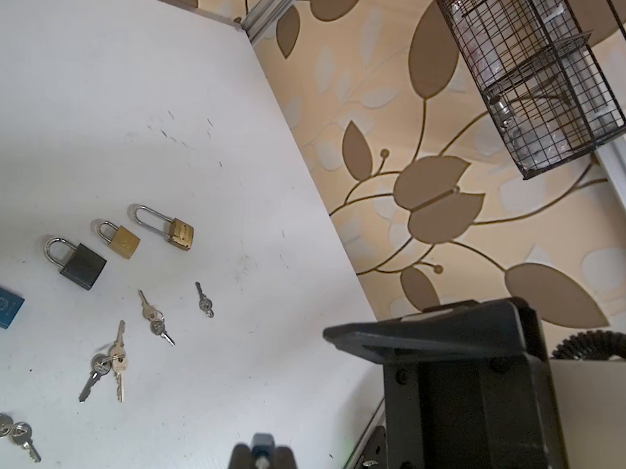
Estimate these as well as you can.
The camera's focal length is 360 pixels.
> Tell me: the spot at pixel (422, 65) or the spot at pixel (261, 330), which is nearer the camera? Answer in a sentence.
That's the spot at pixel (261, 330).
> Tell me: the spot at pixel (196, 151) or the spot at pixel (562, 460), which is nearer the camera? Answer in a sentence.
That's the spot at pixel (562, 460).
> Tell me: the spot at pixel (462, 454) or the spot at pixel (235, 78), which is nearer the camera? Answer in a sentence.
That's the spot at pixel (462, 454).
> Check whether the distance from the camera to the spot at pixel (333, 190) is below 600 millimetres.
nope
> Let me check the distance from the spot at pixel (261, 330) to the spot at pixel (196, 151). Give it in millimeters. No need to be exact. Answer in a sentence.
My estimate is 247 millimetres.
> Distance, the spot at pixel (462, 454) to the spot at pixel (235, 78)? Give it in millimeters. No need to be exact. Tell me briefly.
632 millimetres or so.
